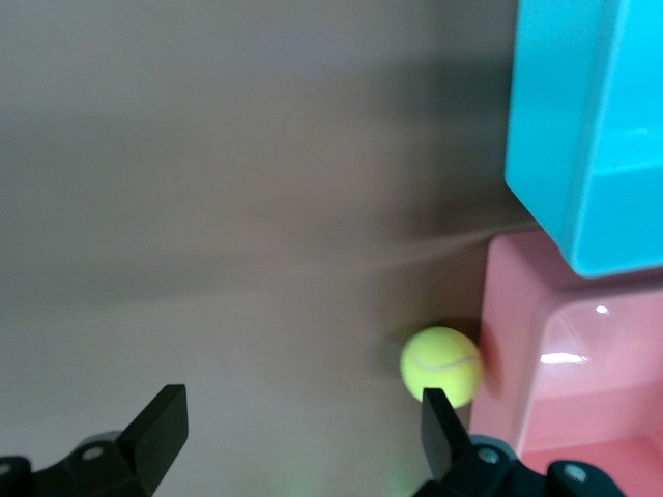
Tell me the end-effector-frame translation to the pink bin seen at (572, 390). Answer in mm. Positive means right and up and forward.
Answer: (266, -119, 244)
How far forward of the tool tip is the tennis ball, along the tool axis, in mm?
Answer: 166
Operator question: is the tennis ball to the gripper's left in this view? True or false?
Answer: False
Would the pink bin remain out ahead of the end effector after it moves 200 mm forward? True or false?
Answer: True
